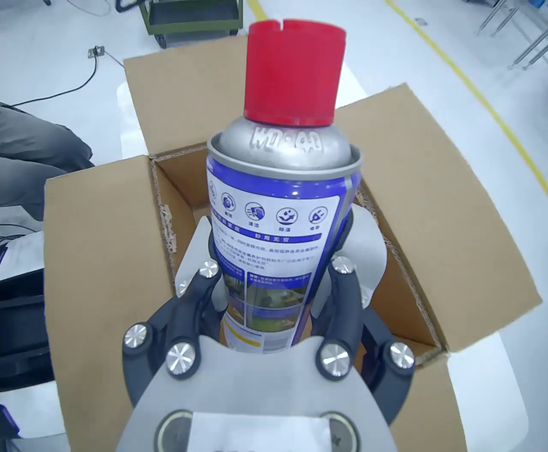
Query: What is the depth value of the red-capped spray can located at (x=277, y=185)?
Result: 66 millimetres
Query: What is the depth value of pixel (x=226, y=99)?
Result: 252 millimetres
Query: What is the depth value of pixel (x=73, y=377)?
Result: 163 millimetres
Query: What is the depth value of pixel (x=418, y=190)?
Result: 222 millimetres
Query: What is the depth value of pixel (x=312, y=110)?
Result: 67 millimetres
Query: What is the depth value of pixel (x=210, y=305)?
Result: 85 millimetres
